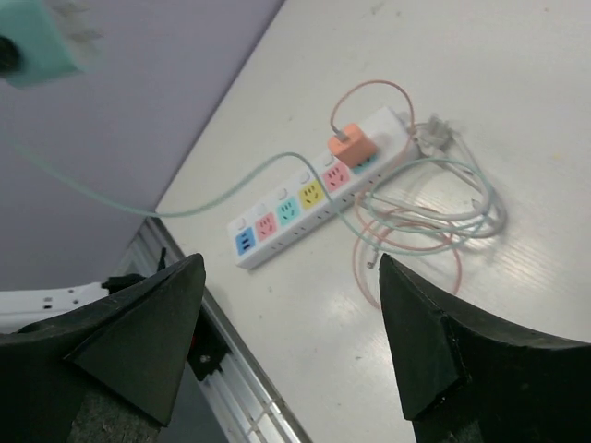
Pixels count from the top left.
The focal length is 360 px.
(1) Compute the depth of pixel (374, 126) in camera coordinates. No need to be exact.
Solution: Its depth is about 46 cm.
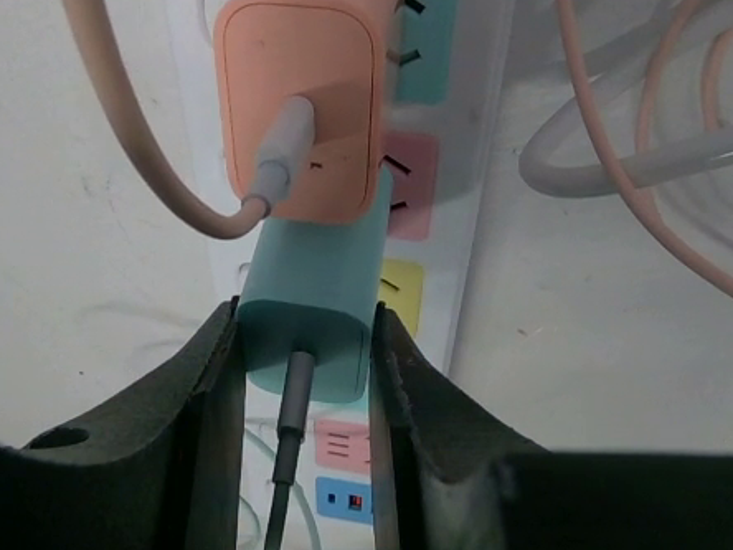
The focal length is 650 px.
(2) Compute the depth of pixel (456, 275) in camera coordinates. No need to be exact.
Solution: Its depth is about 18 cm.
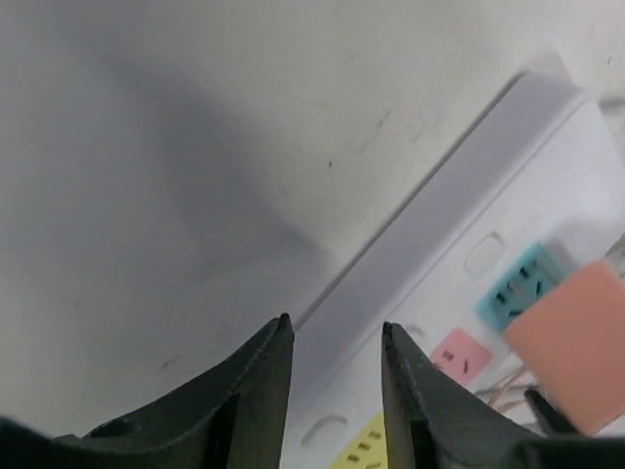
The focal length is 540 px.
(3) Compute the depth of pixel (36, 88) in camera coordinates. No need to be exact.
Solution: Its depth is about 13 cm.
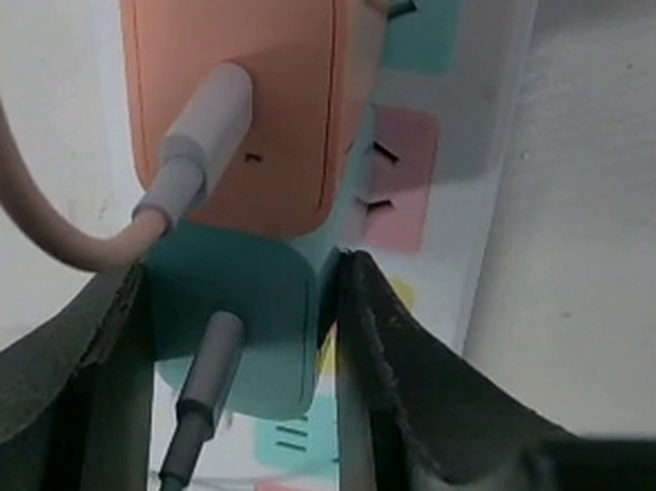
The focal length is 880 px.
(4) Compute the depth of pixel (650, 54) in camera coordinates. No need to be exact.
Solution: Its depth is about 16 cm.
